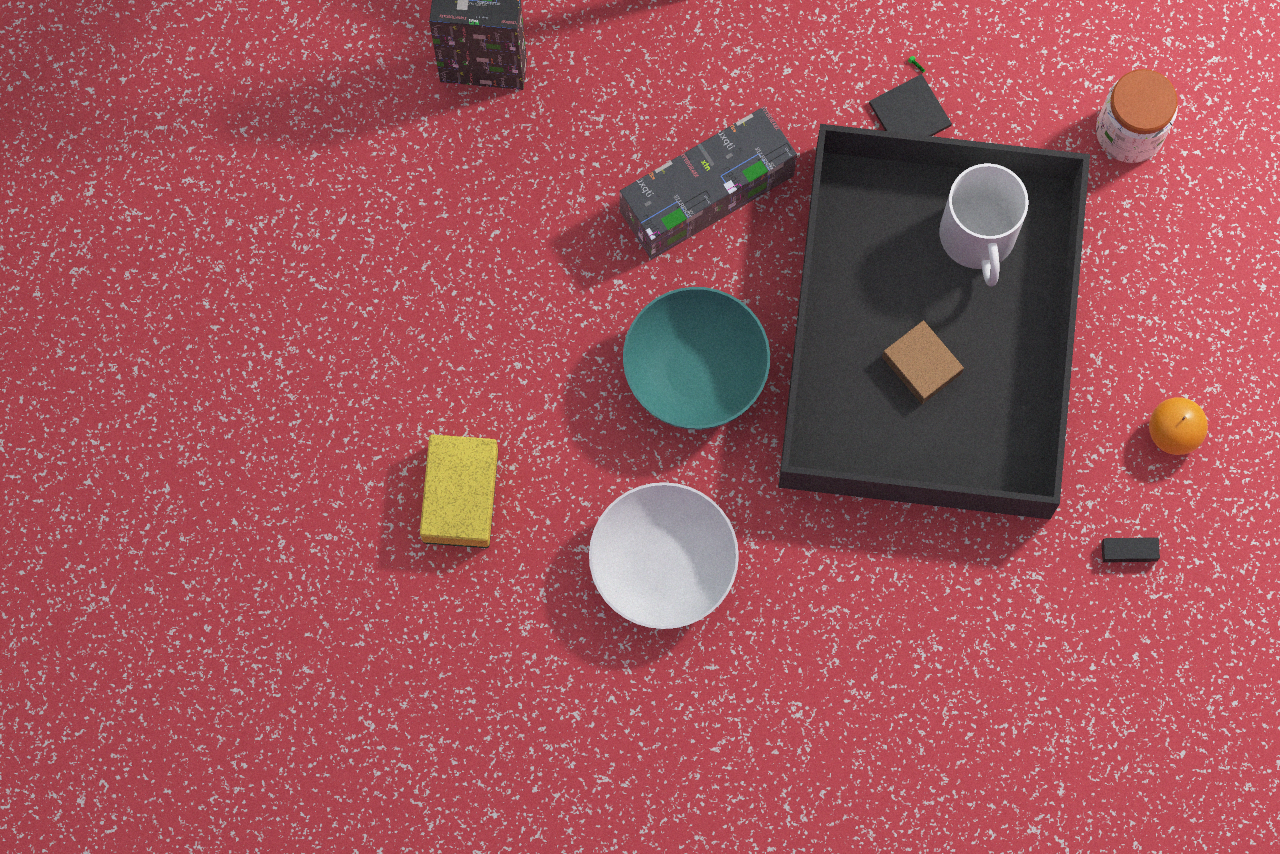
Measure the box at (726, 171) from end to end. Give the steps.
Physical span: about 19.8 cm
Endpoints: (631, 227), (785, 137)
Apparent span = sqrt((785 - 631)^2 + (227 - 137)^2) = 178 px
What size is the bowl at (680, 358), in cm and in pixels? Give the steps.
Physical span: about 16.0 cm
Endpoints: (623, 358), (769, 358)
Apparent span = 769 - 623 = 146 px
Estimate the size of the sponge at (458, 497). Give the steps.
Physical span: about 11.9 cm
Endpoints: (454, 545), (464, 437)
Apparent span = sqrt((464 - 454)^2 + (545 - 437)^2) = 108 px
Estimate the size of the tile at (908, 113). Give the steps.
Physical span: about 6.9 cm
Endpoints: (883, 127), (936, 99)
Apparent span = sqrt((936 - 883)^2 + (127 - 99)^2) = 60 px
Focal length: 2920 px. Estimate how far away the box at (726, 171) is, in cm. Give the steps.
Depth = focal length * physical span / apparent span = 2920 * 19.8 / 178 = 324.8 cm
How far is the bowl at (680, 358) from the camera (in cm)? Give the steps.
Depth = focal length * physical span / apparent span = 2920 * 16.0 / 146 = 320.0 cm
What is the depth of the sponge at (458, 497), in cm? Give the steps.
Depth = focal length * physical span / apparent span = 2920 * 11.9 / 108 = 321.7 cm
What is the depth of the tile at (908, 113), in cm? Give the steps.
Depth = focal length * physical span / apparent span = 2920 * 6.9 / 60 = 335.8 cm
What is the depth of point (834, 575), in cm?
318.1
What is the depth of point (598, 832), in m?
3.111
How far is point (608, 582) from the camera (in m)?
3.159
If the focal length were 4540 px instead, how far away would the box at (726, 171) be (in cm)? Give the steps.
Depth = focal length * physical span / apparent span = 4540 * 19.8 / 178 = 505.0 cm
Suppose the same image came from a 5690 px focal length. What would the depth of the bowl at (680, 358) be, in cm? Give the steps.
Depth = focal length * physical span / apparent span = 5690 * 16.0 / 146 = 623.6 cm
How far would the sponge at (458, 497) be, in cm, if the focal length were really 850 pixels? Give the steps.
Depth = focal length * physical span / apparent span = 850 * 11.9 / 108 = 93.7 cm
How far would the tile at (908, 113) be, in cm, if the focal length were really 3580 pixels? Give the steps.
Depth = focal length * physical span / apparent span = 3580 * 6.9 / 60 = 411.7 cm
